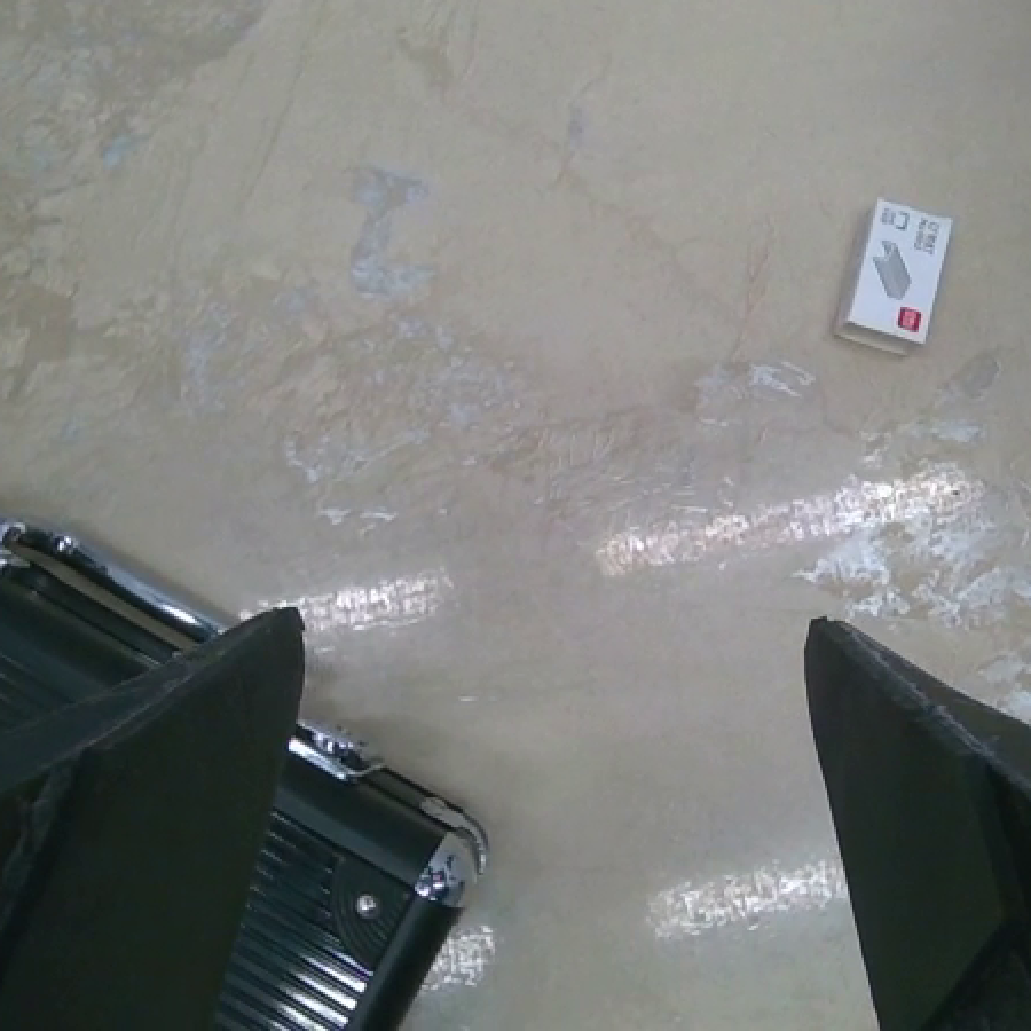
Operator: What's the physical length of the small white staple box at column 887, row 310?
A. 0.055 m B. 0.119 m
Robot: A
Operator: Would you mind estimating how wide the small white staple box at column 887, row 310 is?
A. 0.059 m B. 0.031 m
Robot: B
